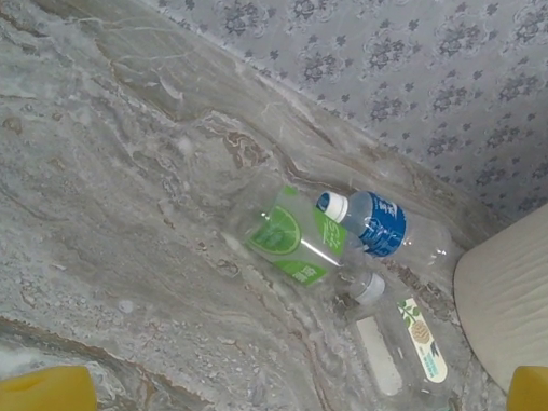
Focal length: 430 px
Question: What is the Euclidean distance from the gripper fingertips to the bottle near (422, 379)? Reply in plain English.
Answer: About 12.2 inches from the bottle near (422, 379).

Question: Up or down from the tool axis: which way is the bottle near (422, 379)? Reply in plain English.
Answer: Shift down.

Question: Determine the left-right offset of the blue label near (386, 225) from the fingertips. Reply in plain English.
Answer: 3.5 inches to the right, approximately.

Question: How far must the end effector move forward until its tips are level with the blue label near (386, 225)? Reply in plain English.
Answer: Approx. 12.8 inches.

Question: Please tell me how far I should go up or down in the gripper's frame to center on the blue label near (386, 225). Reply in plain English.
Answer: Shift 4.3 inches down.

